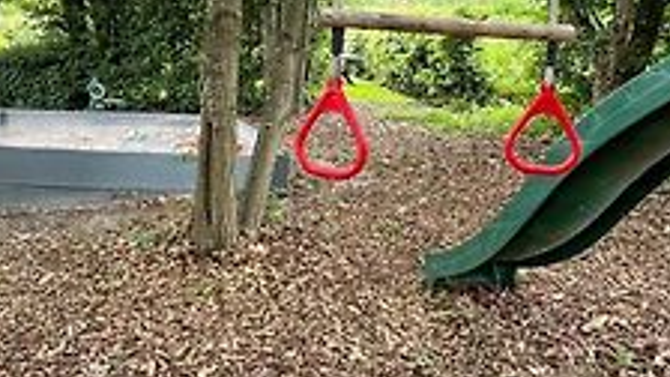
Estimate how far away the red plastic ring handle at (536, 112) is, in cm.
231.6
